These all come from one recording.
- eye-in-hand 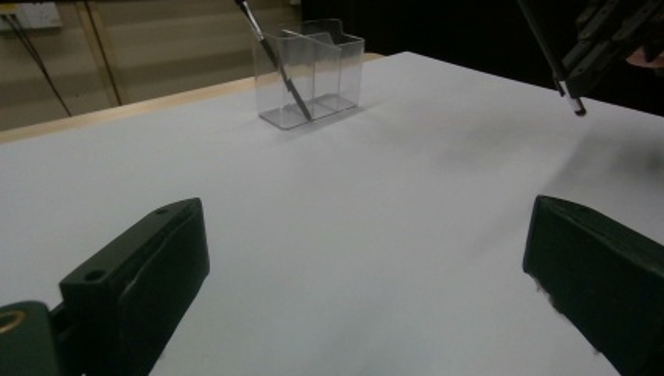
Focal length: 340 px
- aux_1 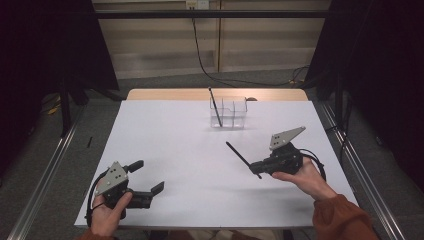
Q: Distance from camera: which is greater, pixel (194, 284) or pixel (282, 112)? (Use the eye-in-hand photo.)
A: Pixel (282, 112)
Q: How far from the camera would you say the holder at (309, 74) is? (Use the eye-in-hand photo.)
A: Around 0.374 m
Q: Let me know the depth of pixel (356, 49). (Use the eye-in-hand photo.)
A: Around 0.406 m
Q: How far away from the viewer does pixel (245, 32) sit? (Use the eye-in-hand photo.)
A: Around 1.579 m
